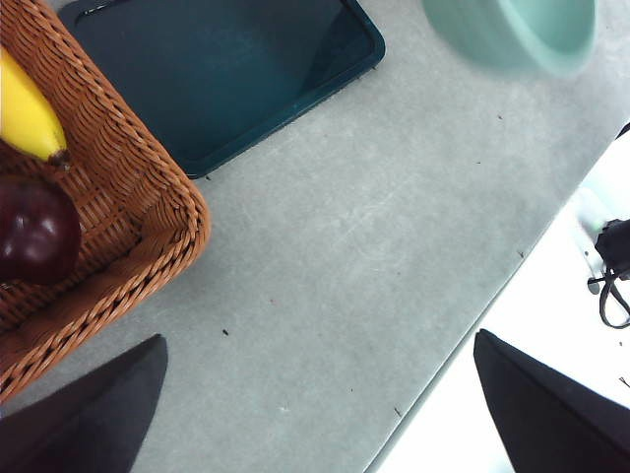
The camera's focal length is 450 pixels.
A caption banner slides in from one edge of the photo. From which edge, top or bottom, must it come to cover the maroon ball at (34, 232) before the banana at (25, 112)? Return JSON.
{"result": "bottom"}
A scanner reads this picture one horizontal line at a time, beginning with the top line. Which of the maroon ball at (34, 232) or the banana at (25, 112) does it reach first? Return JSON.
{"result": "the banana"}
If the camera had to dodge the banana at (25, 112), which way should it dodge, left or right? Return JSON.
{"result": "right"}
